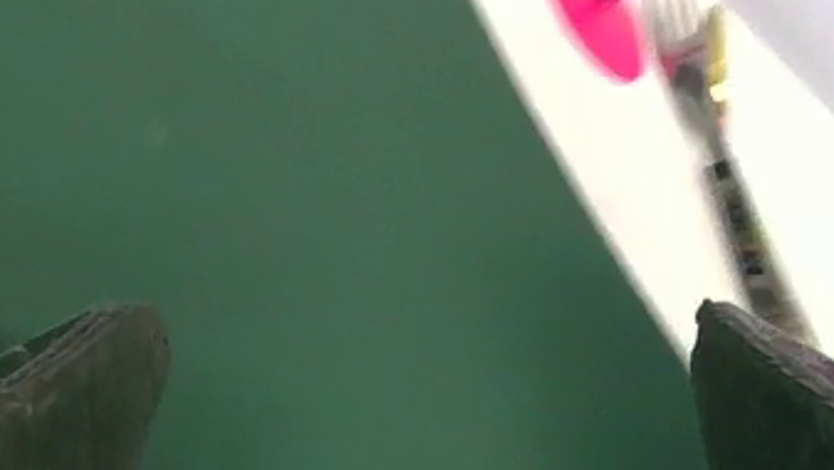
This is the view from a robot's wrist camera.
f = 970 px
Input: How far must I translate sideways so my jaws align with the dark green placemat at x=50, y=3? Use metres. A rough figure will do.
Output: left: 0.08 m
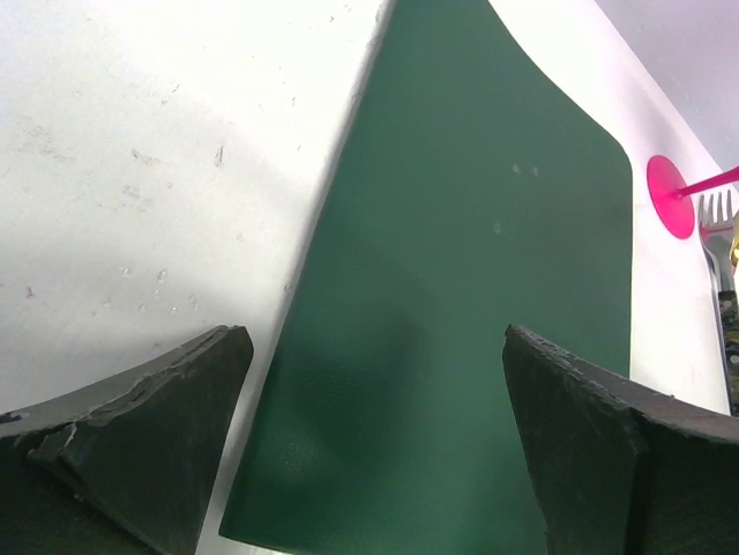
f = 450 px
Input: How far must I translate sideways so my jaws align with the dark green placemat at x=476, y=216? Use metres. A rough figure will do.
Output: right: 0.05 m
